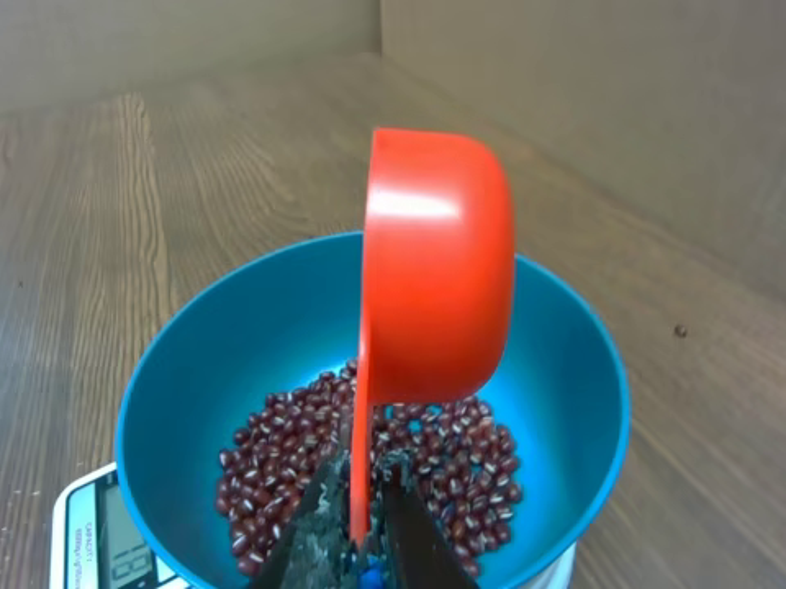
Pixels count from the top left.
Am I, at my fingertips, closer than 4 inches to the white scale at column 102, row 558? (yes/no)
no
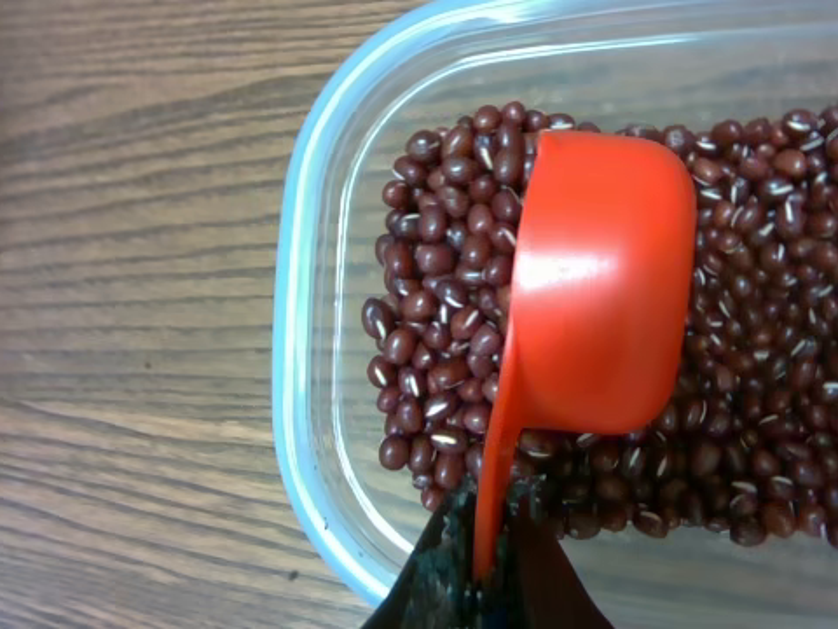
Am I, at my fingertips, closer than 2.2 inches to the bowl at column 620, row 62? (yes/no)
no
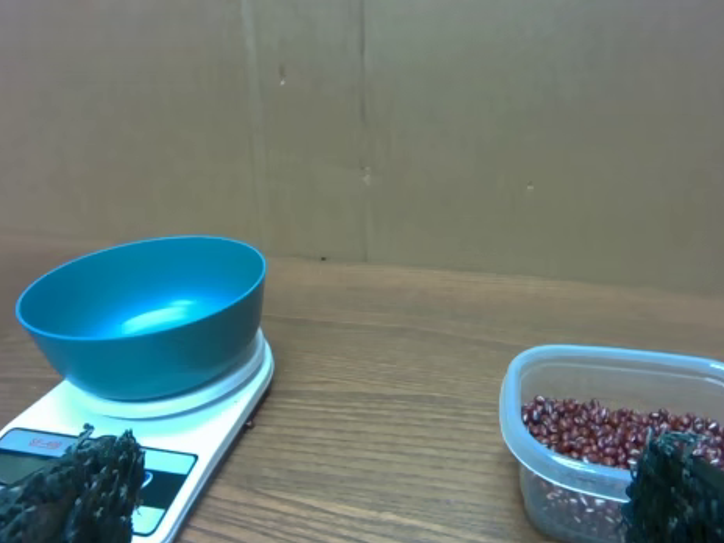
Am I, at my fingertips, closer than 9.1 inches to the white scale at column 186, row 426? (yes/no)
no
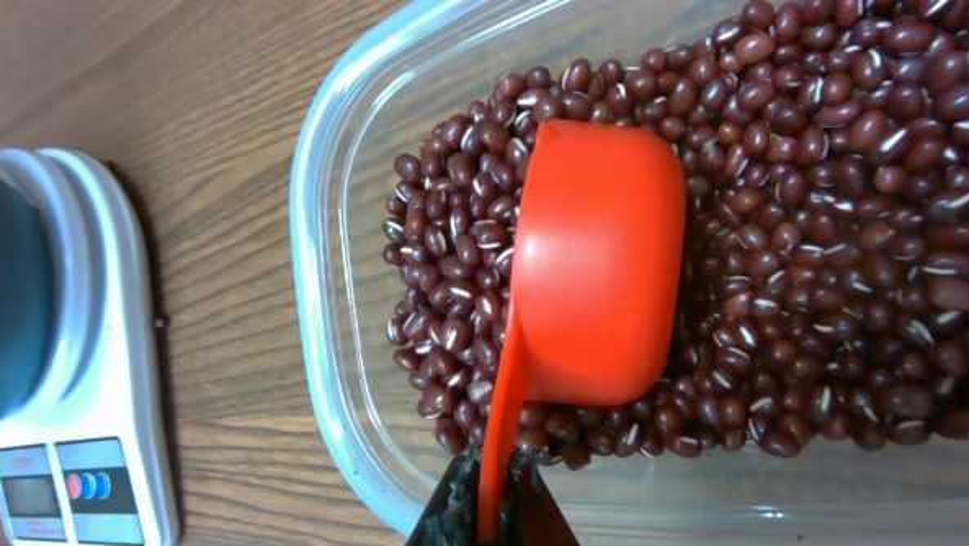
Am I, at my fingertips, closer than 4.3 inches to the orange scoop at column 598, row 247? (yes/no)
yes
